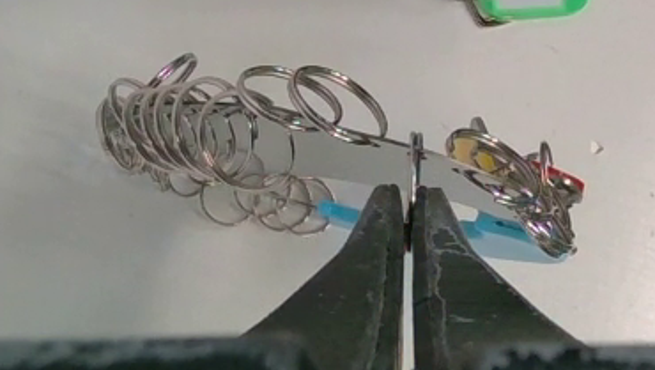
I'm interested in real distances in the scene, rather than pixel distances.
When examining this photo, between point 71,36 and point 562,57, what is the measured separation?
7.94 inches

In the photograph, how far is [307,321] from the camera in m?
0.085

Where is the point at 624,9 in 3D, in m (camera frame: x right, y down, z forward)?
(0.128, -0.075, 0.312)

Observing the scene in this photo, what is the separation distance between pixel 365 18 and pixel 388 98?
1.44 inches

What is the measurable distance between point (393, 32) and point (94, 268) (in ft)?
0.484

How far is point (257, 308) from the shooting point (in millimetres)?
293

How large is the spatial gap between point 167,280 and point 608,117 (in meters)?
0.184

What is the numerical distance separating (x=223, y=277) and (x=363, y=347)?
22.5 cm

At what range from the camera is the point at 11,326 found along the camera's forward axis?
296 millimetres

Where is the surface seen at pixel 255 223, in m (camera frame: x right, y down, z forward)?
(-0.026, 0.014, 0.299)

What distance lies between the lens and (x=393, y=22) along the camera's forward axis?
315mm

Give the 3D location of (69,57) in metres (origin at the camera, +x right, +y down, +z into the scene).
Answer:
(-0.102, -0.052, 0.318)

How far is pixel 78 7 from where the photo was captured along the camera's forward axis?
0.323 meters

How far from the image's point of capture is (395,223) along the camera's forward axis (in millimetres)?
121

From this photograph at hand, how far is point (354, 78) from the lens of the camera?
0.310 meters

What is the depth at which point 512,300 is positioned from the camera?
0.292 ft

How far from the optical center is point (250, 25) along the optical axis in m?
0.317
